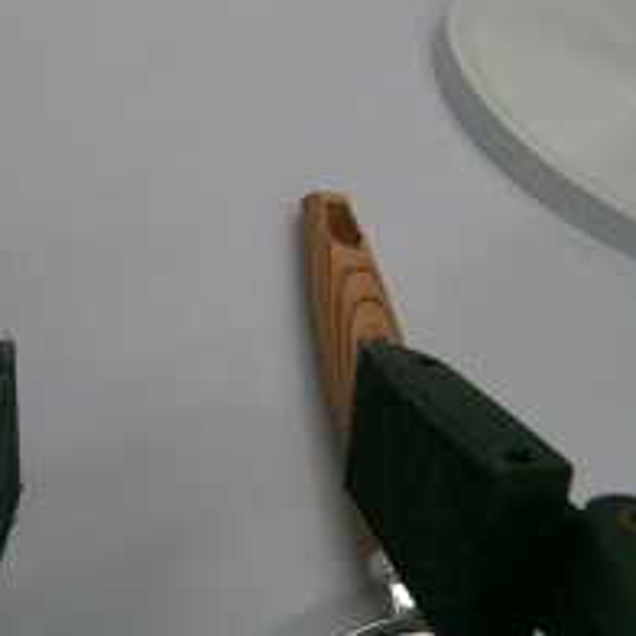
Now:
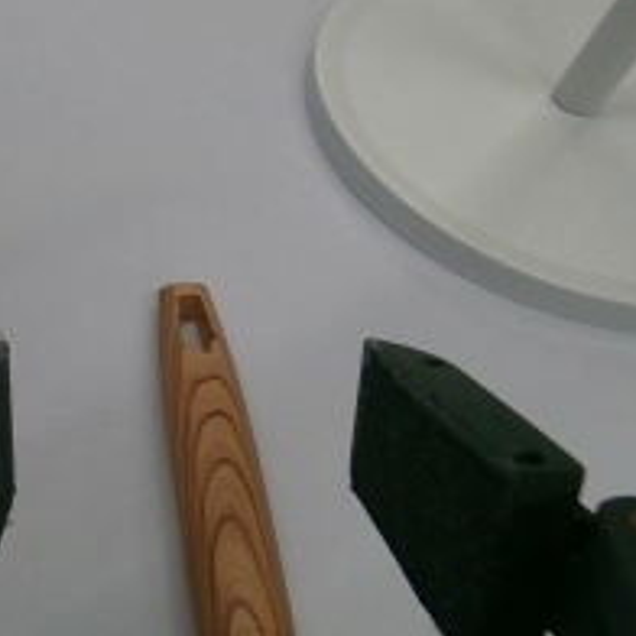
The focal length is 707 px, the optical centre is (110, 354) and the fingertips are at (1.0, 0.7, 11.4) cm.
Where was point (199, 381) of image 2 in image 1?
[350, 270]
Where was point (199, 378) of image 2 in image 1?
[350, 268]
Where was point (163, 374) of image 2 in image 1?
[307, 269]
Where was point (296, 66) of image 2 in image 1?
[426, 37]
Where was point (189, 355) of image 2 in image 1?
[338, 249]
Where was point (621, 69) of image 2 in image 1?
out of view
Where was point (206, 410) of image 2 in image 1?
[358, 295]
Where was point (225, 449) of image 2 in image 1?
[379, 328]
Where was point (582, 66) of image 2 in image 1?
out of view
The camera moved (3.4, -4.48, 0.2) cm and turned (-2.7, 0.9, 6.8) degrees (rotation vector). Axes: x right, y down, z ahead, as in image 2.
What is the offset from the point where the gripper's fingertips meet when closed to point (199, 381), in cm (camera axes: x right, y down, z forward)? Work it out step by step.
Same point in image 1: (350, 270)
Lens distortion: small
With the camera's turn undone = (350, 270) rotated by (2.7, -0.9, -6.8) degrees = (326, 209)
Disparity in y = 209 − 381 = -172 px
Pixels from centre = 209 − 354 = -145 px
Depth = (focal length × move down − pixels from centre × move ahead) ÷ disparity = (707 × (-4.48) − (-145) × 0.2) ÷ (-172) = (-3167.36 − (-29)) ÷ (-172) = -3138.36 ÷ (-172) = 18.2 cm
Right of the camera = (x − centre x) × depth ÷ focal length = (199 − 110) × 18.2 ÷ 707 = 2.3 cm
Down from the camera = (y − centre y) × depth ÷ focal length = (381 − 354) × 18.2 ÷ 707 = 0.7 cm
Offset = (right, down, depth) − fingertips = (2.3, 0.7, 18.2) − (1.0, 0.7, 11.4) = (1.3, 0.0, 6.8) cm
Would the fingertips close on that exact spot? no
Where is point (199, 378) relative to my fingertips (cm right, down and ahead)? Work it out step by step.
Same point in image 1: (350, 268)
Lens distortion: small
With the camera's turn undone = (350, 268) rotated by (2.7, -0.9, -6.8) degrees = (326, 207)
Disparity in y = 207 − 378 = -171 px
Pixels from centre = 207 − 354 = -147 px
Depth = (focal length × move down − pixels from centre × move ahead) ÷ disparity = (707 × (-4.48) − (-147) × 0.2) ÷ (-171) = (-3167.36 − (-29.4)) ÷ (-171) = -3137.96 ÷ (-171) = 18.4 cm
Right of the camera = (x − centre x) × depth ÷ focal length = (199 − 110) × 18.4 ÷ 707 = 2.3 cm
Down from the camera = (y − centre y) × depth ÷ focal length = (378 − 354) × 18.4 ÷ 707 = 0.6 cm
Offset = (right, down, depth) − fingertips = (2.3, 0.6, 18.4) − (1.0, 0.7, 11.4) = (1.3, -0.1, 7.0) cm
Would the fingertips close on that exact spot? no
